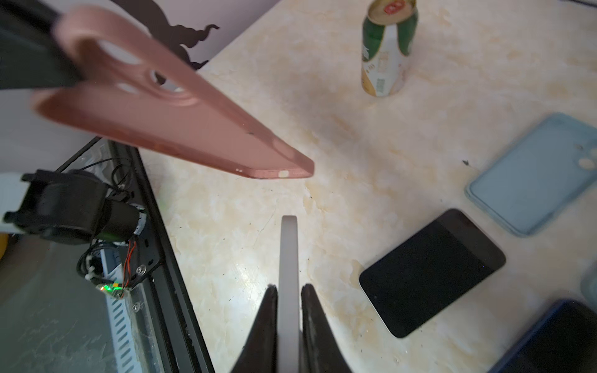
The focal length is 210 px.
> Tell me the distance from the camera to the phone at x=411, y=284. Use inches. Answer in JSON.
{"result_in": 9.3}
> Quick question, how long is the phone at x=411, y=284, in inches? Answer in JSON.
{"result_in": 5.7}
